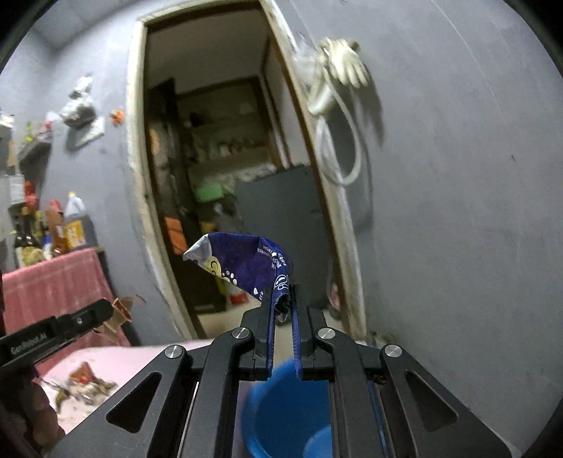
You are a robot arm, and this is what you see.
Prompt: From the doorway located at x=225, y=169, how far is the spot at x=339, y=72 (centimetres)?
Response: 160.6

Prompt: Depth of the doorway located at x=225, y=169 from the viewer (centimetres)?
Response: 193.8

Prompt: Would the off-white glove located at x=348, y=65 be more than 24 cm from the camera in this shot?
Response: Yes.

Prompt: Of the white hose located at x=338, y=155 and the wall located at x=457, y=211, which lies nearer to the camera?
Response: wall

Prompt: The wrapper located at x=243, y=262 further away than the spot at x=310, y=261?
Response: No.

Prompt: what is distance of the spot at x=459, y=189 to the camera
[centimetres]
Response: 35.9

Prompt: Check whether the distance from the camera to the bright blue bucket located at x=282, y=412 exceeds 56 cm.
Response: No.

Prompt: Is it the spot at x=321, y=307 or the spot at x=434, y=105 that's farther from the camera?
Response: spot at x=321, y=307

